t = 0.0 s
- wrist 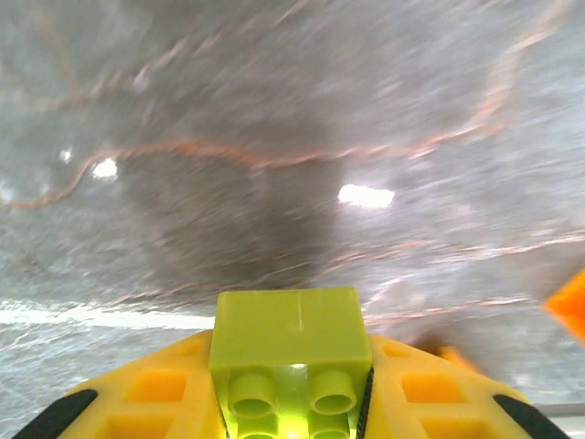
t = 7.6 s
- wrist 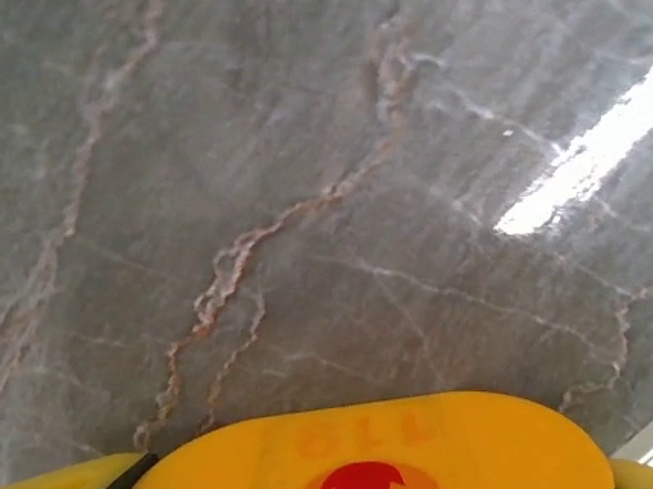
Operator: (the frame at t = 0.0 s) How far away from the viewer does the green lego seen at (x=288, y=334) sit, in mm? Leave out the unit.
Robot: 73
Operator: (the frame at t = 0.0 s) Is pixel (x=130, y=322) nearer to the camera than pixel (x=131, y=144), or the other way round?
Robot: pixel (x=131, y=144)
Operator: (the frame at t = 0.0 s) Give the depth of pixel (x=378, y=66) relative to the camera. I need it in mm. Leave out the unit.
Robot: 79
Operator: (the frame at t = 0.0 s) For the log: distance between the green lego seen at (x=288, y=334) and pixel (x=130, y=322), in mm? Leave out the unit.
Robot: 56
